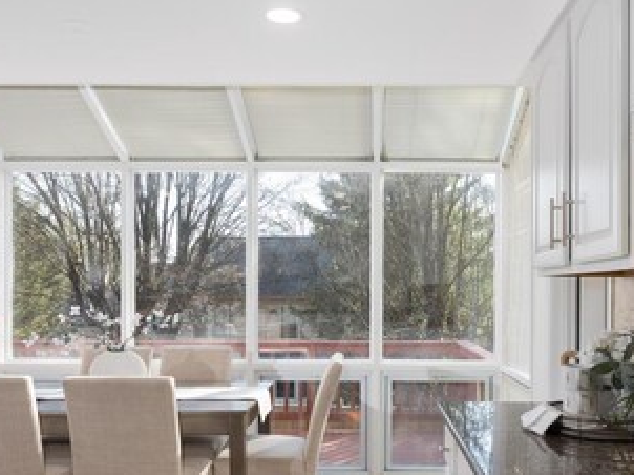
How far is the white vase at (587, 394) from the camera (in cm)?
194.5
